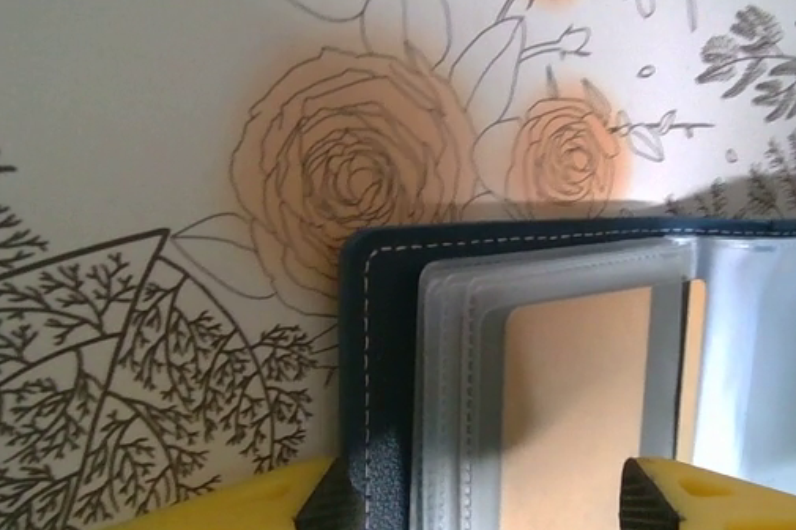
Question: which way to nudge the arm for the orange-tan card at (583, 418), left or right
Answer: Right, I think.

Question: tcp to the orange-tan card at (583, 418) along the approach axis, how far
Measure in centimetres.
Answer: About 1.3 cm along the axis.

